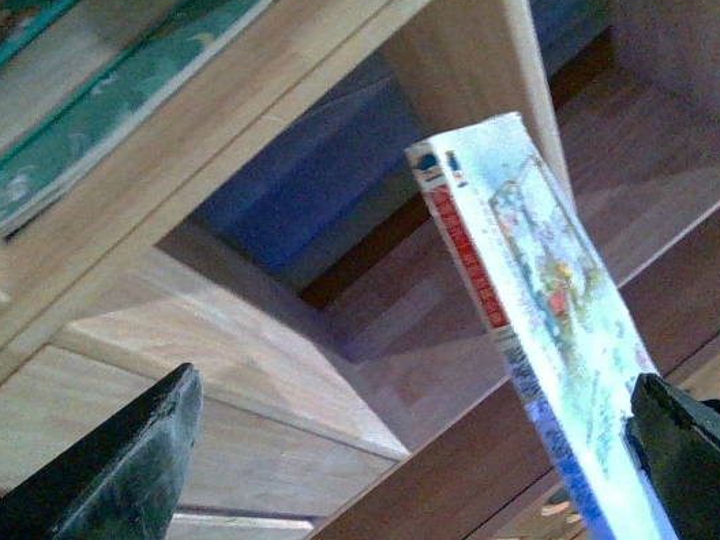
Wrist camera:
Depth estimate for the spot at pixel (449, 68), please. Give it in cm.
51.7 cm
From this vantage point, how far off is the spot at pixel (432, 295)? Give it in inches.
34.2 in
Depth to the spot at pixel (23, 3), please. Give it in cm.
33.7 cm
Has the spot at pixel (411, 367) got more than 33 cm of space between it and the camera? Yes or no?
Yes
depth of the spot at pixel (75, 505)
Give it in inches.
2.6 in
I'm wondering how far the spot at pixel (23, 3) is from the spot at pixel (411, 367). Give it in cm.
65.1 cm
